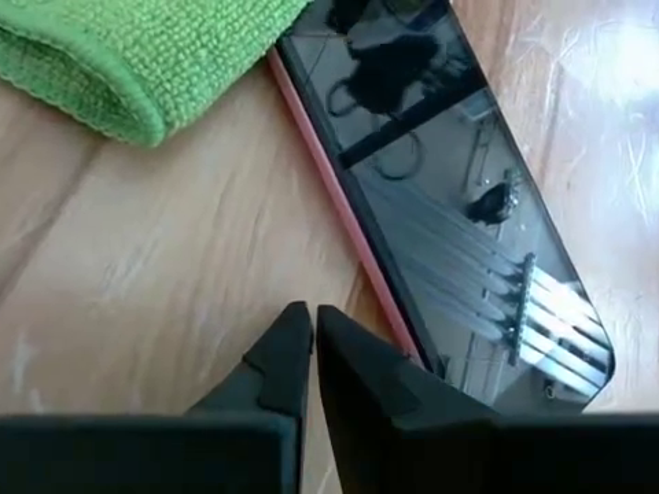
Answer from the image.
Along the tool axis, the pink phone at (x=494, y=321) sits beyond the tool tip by 18mm.
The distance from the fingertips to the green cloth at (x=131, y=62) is 72mm.
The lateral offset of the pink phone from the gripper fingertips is 54mm right.
